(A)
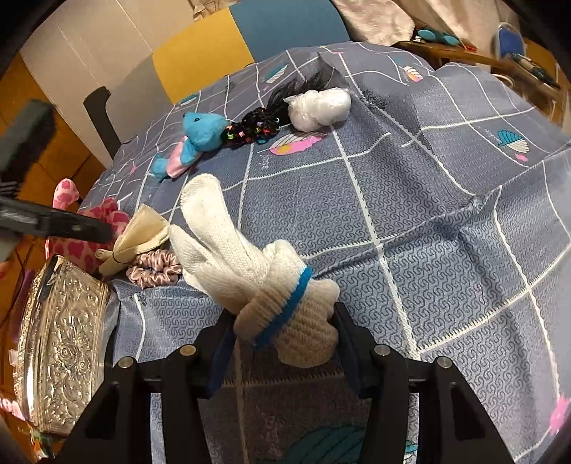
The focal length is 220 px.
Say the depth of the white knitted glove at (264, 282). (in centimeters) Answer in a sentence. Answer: Relative to the camera, the white knitted glove at (264, 282) sits at a depth of 9.1 cm.
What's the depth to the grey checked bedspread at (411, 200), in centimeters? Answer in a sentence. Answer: Measured from the camera, the grey checked bedspread at (411, 200) is 13.9 cm away.
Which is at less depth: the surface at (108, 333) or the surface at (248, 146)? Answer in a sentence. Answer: Checking the surface at (108, 333) against the surface at (248, 146), the one with less depth is the surface at (108, 333).
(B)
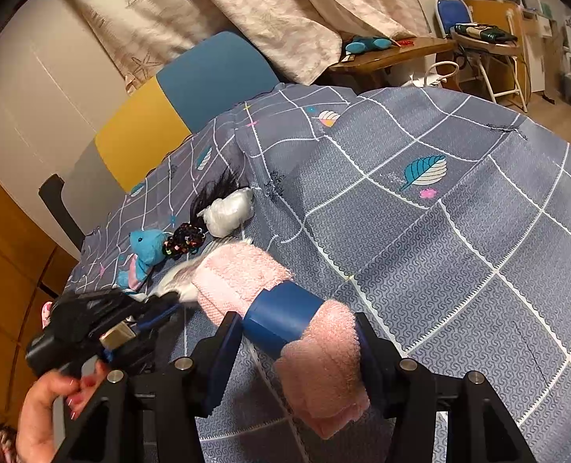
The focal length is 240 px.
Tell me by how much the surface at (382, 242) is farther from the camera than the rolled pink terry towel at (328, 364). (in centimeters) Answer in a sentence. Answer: The surface at (382, 242) is more remote from the camera than the rolled pink terry towel at (328, 364) by 12.3 cm.
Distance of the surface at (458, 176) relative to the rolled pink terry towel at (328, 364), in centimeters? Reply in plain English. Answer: Straight-line distance, the rolled pink terry towel at (328, 364) to the surface at (458, 176): 24.4 cm.
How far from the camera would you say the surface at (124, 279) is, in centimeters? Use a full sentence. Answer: The camera's distance to the surface at (124, 279) comes out to 36.7 cm.
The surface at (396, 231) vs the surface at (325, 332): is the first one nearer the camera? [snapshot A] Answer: no
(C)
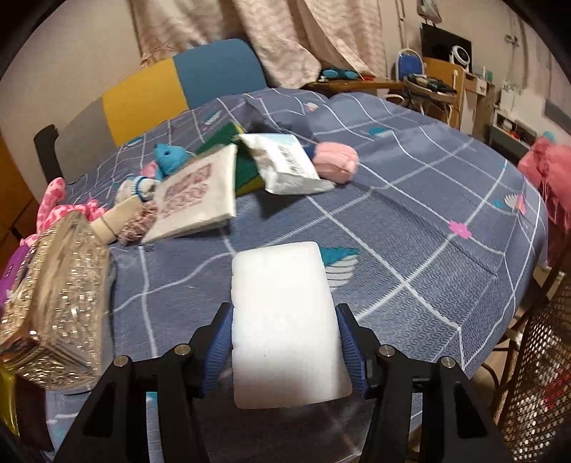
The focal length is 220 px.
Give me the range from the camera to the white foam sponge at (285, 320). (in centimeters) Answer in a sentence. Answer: The depth of the white foam sponge at (285, 320) is 10.6 cm.
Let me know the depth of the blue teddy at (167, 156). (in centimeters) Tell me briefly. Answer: The blue teddy at (167, 156) sits 32.5 cm from the camera.
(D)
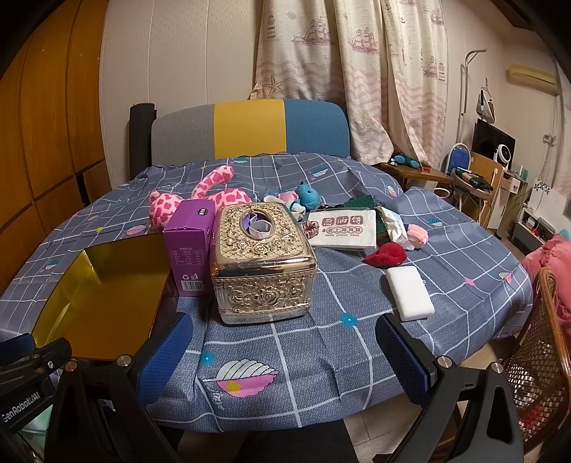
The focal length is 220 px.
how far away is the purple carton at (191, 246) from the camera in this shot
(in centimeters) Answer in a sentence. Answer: In camera coordinates, the purple carton at (191, 246) has a depth of 26.4 cm.
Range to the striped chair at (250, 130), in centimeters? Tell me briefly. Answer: The depth of the striped chair at (250, 130) is 100.1 cm.
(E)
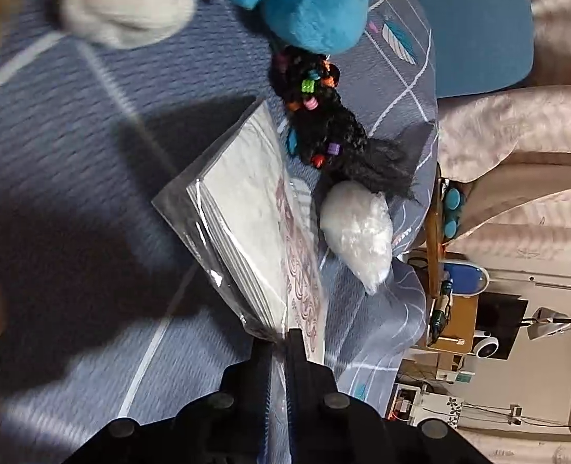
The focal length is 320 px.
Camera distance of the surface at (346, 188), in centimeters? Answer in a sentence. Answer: The surface at (346, 188) appears at a camera distance of 22.1 cm.
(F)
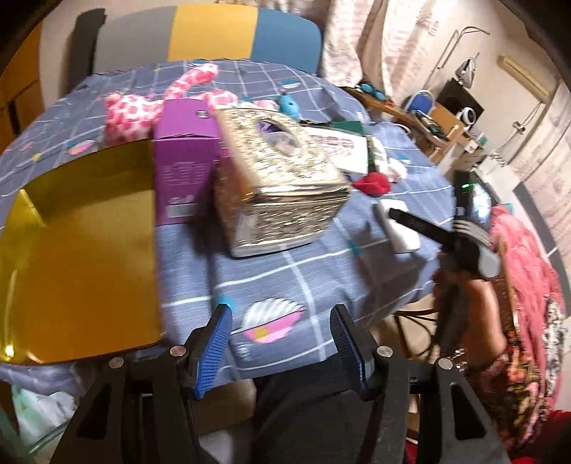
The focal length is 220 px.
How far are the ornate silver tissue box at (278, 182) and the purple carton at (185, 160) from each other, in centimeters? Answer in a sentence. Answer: The actual distance between the ornate silver tissue box at (278, 182) and the purple carton at (185, 160) is close to 8.9 cm.
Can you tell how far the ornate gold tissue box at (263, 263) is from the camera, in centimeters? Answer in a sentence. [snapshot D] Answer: Measured from the camera, the ornate gold tissue box at (263, 263) is 22.2 cm away.
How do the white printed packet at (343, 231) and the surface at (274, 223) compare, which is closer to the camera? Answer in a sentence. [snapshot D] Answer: Of the white printed packet at (343, 231) and the surface at (274, 223), the shallower in depth is the surface at (274, 223).
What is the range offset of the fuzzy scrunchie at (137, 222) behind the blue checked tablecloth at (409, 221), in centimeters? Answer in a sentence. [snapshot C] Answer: Subtracting the depth of the blue checked tablecloth at (409, 221) from that of the fuzzy scrunchie at (137, 222) gives 4.3 cm.
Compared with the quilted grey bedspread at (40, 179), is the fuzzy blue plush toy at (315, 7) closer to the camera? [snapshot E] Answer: no
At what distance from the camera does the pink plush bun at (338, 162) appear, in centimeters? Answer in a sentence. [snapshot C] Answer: The distance from the camera to the pink plush bun at (338, 162) is 23.3 cm.
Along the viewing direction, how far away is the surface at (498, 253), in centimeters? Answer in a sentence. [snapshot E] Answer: The surface at (498, 253) appears at a camera distance of 126.8 cm.
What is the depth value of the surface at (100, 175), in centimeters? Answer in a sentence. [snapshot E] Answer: The distance between the lens and the surface at (100, 175) is 8.5 cm.
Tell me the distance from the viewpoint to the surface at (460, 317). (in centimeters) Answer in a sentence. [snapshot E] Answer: The range from the camera to the surface at (460, 317) is 183.3 cm.
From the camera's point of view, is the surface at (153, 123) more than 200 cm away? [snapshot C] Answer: no
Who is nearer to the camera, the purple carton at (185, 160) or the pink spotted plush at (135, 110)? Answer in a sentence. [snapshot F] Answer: Of the purple carton at (185, 160) and the pink spotted plush at (135, 110), the shallower in depth is the purple carton.
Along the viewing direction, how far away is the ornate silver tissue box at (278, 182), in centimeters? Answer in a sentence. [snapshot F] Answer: Along the camera's viewing axis, the ornate silver tissue box at (278, 182) is 17.0 cm out.
